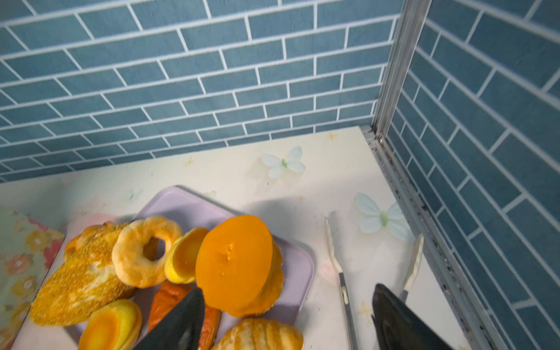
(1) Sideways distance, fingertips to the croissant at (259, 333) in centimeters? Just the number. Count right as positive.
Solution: -3.0
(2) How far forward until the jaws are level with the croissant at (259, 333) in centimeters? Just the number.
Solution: 8.0
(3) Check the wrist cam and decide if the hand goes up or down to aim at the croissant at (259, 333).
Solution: down
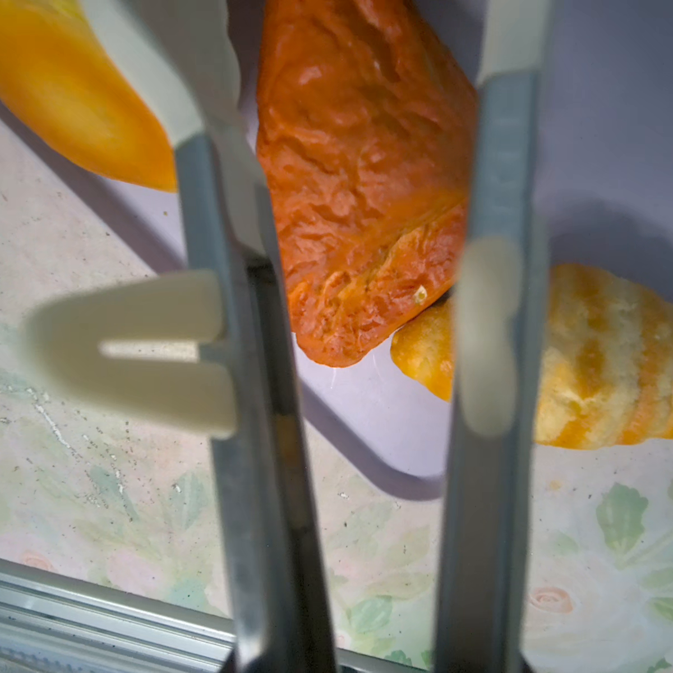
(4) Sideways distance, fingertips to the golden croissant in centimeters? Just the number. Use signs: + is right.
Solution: 9.6
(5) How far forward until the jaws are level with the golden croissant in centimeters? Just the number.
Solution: 5.2
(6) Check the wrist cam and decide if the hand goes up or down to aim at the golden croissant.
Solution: up
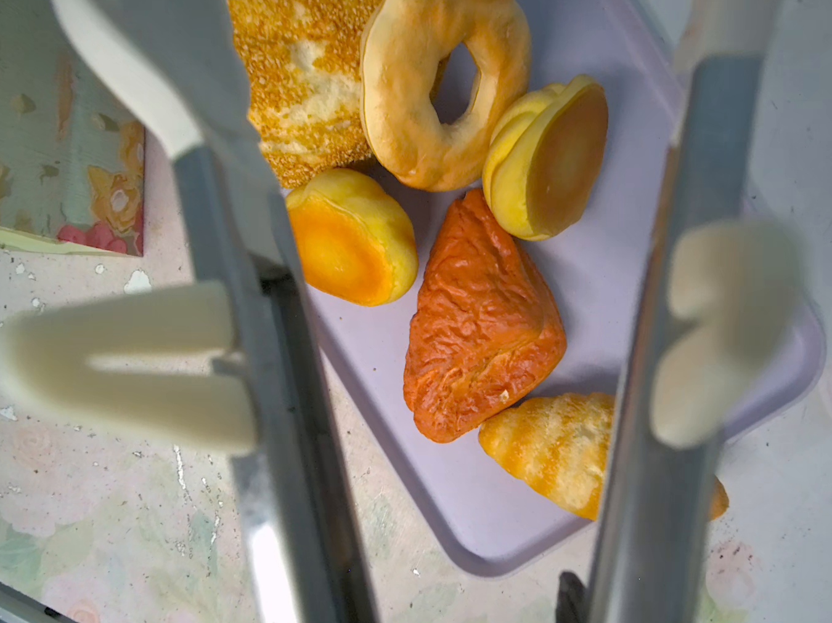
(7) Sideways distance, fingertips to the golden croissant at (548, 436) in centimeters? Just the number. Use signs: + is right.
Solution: 5.5
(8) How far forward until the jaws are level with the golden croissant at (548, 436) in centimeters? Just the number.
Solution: 13.4
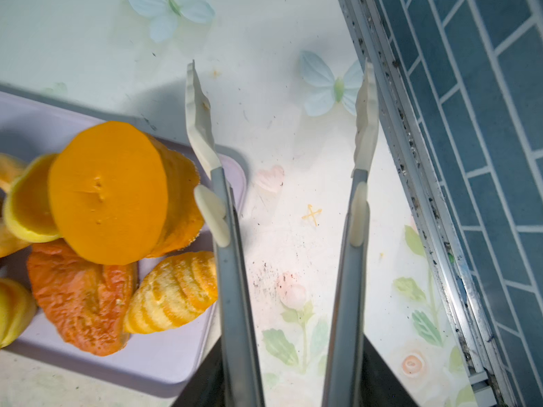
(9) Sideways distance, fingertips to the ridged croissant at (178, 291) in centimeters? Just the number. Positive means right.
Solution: -10.6
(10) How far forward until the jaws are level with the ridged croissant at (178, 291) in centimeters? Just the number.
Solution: 11.0
